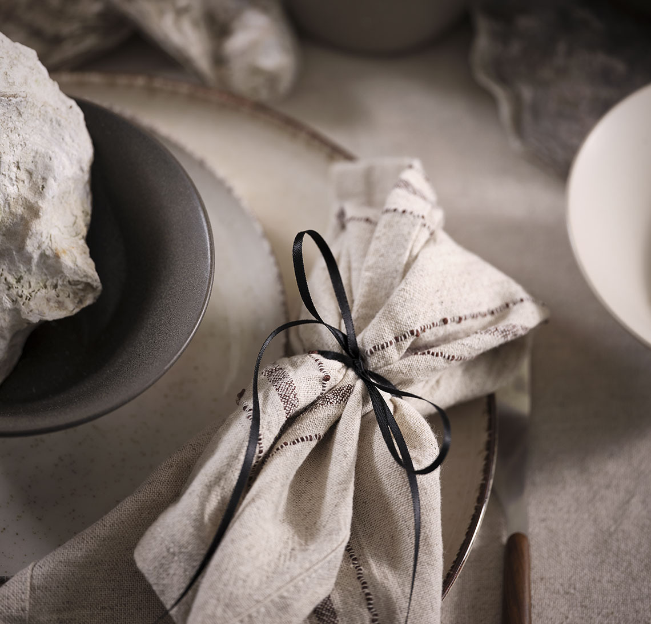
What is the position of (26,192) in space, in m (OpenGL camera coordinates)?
(-0.18, 0.07, -0.34)

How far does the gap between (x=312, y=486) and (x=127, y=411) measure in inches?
5.9

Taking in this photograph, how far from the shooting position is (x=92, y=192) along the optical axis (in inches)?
16.6

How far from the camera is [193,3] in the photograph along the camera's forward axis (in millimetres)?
645

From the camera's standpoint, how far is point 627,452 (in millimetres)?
547

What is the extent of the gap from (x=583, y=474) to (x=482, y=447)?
0.17m

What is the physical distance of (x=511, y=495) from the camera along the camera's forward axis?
0.48 meters

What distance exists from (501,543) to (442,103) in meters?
0.54

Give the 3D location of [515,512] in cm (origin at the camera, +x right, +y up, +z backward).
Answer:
(16, -16, -47)

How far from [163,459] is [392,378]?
17 centimetres

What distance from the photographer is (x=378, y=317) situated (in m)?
0.37

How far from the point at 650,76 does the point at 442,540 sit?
0.63 meters

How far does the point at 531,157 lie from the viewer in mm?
719

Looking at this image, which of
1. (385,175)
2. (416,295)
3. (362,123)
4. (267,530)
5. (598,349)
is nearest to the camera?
(267,530)

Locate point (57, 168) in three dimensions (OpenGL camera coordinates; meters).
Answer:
(-0.16, 0.09, -0.35)

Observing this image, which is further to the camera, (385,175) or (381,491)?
(385,175)

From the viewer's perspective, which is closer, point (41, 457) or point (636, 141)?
point (41, 457)

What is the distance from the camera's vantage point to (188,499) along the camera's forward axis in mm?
317

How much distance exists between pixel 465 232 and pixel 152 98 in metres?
0.37

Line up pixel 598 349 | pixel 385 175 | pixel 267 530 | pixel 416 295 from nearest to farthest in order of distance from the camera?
pixel 267 530
pixel 416 295
pixel 385 175
pixel 598 349

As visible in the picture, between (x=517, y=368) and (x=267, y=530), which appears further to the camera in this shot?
(x=517, y=368)

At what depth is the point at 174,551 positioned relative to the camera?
309 mm

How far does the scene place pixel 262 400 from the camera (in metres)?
0.34
